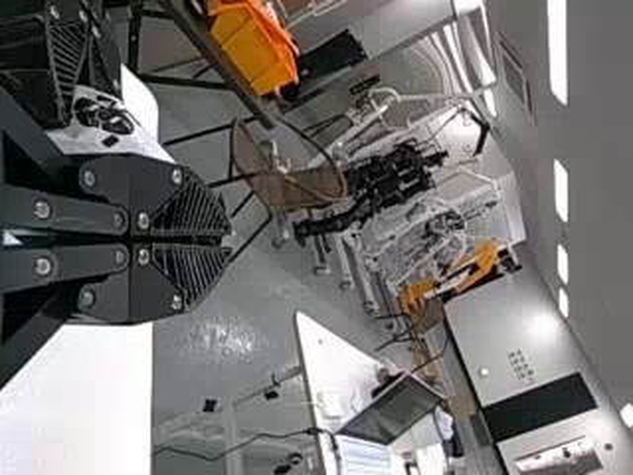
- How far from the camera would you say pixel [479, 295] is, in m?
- 8.44 m
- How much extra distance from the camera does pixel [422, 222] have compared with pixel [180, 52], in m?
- 2.28 m
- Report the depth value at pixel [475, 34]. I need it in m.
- 4.94 m
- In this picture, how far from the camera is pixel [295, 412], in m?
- 2.43 m
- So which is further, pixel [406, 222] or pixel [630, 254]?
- pixel [406, 222]
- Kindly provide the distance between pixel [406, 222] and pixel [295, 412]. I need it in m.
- 3.30 m
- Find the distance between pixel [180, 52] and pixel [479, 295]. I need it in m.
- 7.41 m
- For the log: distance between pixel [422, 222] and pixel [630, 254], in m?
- 2.23 m
